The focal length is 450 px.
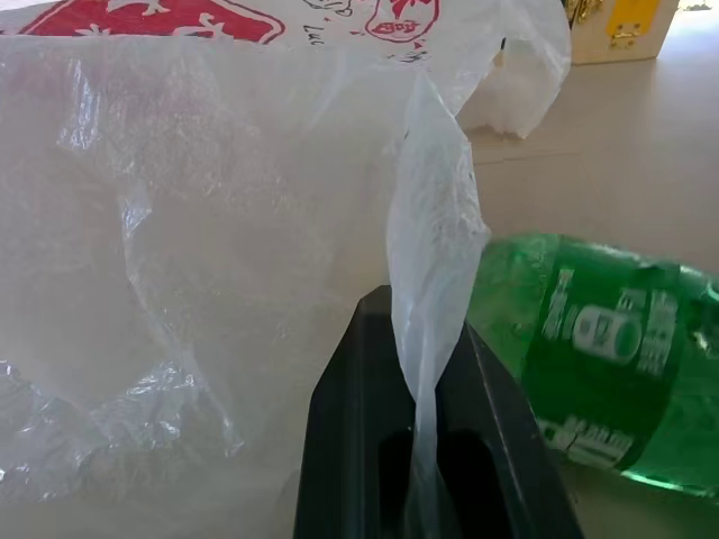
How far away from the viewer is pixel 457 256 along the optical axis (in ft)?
0.214

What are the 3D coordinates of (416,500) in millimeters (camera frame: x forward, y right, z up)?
(60, 8, -32)

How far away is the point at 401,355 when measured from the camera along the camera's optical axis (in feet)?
0.210

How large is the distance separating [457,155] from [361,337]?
35 millimetres

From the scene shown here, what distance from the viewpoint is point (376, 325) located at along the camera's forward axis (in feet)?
0.227

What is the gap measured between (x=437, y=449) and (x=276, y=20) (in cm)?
15.4

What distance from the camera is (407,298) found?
66 millimetres

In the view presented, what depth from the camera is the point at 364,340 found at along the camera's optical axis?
6.6cm

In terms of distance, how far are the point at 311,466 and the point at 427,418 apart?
1.7cm

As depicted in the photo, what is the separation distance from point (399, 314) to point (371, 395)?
1.4 centimetres

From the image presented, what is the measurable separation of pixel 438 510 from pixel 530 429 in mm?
17

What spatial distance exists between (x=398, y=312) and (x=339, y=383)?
0.014 m

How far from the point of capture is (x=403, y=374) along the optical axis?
6.3 cm

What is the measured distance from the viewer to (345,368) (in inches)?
2.52

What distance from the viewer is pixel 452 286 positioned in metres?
0.064

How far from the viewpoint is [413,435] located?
0.059 meters

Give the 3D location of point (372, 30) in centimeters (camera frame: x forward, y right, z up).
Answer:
(16.4, 0.5, 9.0)

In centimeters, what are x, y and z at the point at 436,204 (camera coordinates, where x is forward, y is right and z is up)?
(7.0, 1.2, 1.0)
